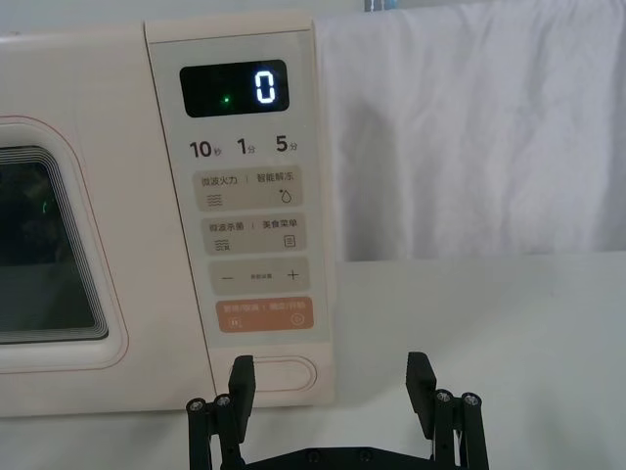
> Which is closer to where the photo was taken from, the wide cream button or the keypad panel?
keypad panel
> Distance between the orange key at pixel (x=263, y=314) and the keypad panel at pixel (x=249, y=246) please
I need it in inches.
1.8
